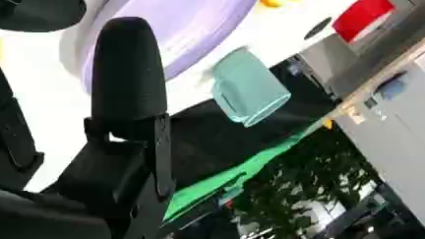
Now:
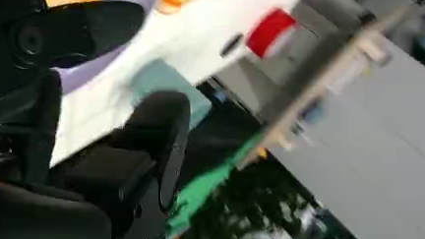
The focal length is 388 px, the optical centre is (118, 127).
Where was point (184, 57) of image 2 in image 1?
[267, 43]
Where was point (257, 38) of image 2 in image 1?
[345, 21]
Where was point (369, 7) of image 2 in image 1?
out of view
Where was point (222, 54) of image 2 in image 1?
[307, 37]
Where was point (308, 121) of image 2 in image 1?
[384, 95]
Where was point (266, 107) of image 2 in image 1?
[338, 78]
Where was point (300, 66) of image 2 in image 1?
[386, 34]
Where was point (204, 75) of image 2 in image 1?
[283, 56]
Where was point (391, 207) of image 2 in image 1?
out of view
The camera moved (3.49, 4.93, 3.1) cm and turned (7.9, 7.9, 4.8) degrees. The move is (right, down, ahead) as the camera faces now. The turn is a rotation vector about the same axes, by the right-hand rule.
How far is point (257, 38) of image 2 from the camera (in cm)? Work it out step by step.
In image 1: (345, 21)
Lens distortion: small
With the camera's turn undone = (345, 21) rotated by (-7.9, -7.9, -4.8) degrees = (266, 67)
Disparity in y = 67 - 38 = 29 px
Pixels from centre = 67 - 127 = -60 px
Depth = (focal length * move down - pixels from centre * move ahead) / disparity = (388 * 4.93 - (-60) * 3.1) / 29 = (1912.84 - (-186)) / 29 = 2098.84 / 29 = 72.4 cm
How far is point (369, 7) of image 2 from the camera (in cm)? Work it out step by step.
In image 1: out of view, so can't triangulate
Depth ≈ 187.5 cm
